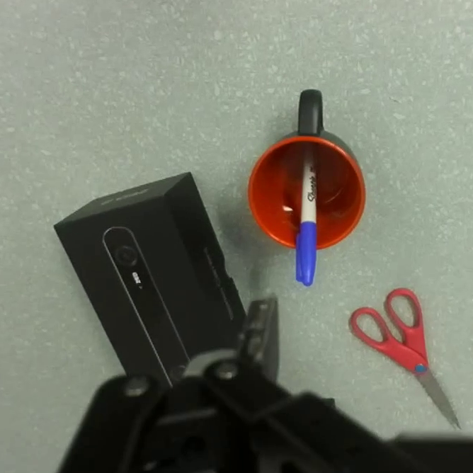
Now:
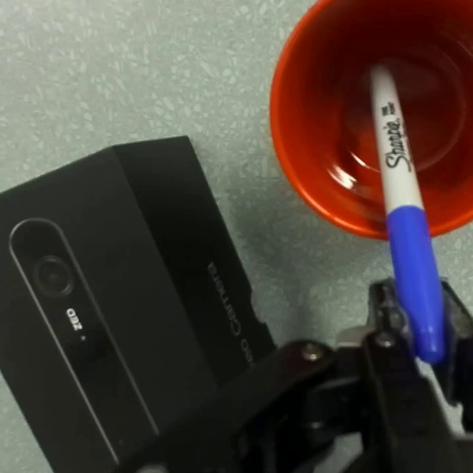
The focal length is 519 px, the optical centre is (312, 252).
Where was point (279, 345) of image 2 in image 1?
[239, 290]
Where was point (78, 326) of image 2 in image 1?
[138, 281]
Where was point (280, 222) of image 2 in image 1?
[242, 222]
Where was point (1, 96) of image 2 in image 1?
[74, 139]
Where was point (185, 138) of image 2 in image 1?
[189, 173]
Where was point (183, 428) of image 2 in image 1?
on the gripper
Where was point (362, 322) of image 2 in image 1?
[287, 278]
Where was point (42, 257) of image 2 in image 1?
[120, 246]
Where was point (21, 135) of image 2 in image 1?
[85, 163]
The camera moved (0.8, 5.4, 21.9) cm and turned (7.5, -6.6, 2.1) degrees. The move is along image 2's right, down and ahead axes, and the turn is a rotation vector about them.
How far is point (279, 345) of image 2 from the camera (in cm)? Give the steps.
Match in image 1: (239, 290)
Lens distortion: small
With the camera's turn undone = (239, 290) rotated by (-7.5, 6.6, -2.1) degrees = (301, 360)
Parallax in x = 301 - 279 = 22 px
Pixels from centre = 301 - 312 = -11 px
Depth = (focal length * move right - pixels from centre * move ahead) / parallax = (519 * 0.8 - (-11) * 21.9) / 22 = (415.2 - (-240.9)) / 22 = 656.1 / 22 = 29.8 cm
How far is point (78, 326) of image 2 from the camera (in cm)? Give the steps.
Match in image 1: (138, 281)
Lens distortion: small
With the camera's turn undone = (138, 281) rotated by (-7.5, 6.6, -2.1) degrees = (202, 353)
Parallax in x = 202 - 78 = 124 px
Pixels from centre = 202 - 312 = -110 px
Depth = (focal length * move right - pixels from centre * move ahead) / parallax = (519 * 0.8 - (-110) * 21.9) / 124 = (415.2 - (-2409)) / 124 = 2824.2 / 124 = 22.8 cm
